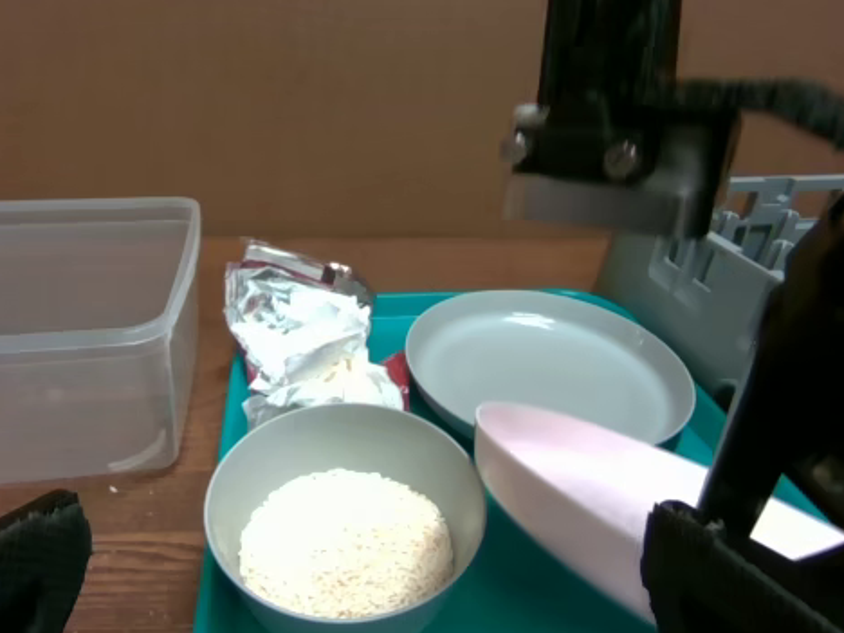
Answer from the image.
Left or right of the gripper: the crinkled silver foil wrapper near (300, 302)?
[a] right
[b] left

[b]

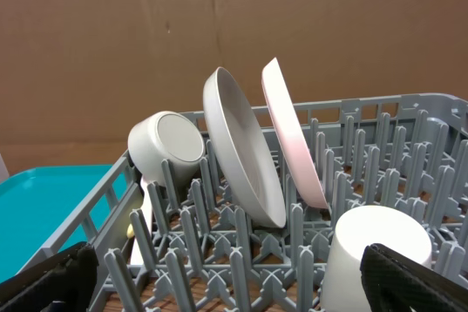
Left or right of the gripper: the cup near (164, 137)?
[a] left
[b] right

[a]

